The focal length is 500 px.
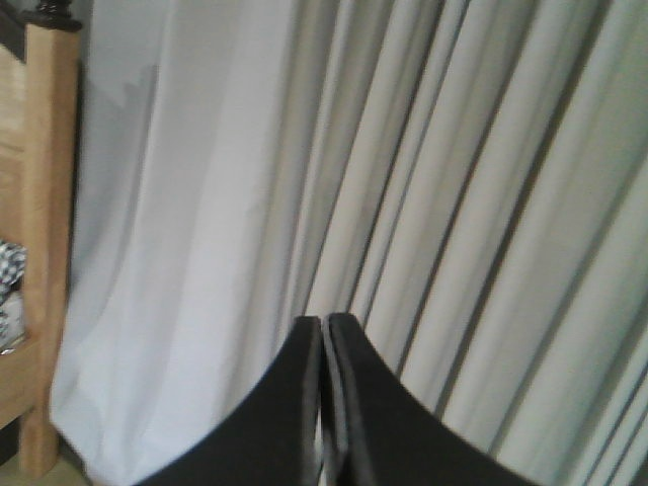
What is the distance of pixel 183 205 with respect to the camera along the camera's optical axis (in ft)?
3.335

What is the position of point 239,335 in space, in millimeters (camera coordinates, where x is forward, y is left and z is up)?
(1057, 181, -231)

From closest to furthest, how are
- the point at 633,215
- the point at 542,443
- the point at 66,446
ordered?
the point at 633,215 → the point at 542,443 → the point at 66,446

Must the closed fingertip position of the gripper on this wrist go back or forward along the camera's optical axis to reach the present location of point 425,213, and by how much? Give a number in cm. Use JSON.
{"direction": "forward", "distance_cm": 84.6}

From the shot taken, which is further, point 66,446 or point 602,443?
point 66,446

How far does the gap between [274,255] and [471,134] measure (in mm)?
466

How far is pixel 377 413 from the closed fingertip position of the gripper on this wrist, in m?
0.045

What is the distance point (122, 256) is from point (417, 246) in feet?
2.105

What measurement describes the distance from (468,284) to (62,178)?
83.5 centimetres

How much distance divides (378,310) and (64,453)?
0.914 metres

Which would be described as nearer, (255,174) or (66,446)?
(255,174)

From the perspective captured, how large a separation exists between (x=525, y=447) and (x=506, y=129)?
25.74 inches

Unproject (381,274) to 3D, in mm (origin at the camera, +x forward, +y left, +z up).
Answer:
(1034, -116, -101)

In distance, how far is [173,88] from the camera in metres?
0.936

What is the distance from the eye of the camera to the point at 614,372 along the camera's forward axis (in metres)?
0.973

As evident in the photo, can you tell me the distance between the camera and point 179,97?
0.944 metres

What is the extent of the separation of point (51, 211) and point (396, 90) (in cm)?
72.0

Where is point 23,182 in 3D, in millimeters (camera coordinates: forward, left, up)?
(990, 593, 86)

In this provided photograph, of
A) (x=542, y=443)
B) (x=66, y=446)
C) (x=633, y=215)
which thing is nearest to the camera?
(x=633, y=215)

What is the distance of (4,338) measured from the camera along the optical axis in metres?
1.006

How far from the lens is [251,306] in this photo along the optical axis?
1061 millimetres

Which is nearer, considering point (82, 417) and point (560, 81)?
point (560, 81)

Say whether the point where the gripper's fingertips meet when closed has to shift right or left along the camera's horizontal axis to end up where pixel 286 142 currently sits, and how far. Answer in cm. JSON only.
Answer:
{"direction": "left", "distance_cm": 7.7}

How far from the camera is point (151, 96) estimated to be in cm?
102.4

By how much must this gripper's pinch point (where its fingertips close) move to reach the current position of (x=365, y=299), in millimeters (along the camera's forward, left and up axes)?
(931, -83, -123)

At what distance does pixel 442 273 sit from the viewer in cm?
99.7

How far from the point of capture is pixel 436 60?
3.024 feet
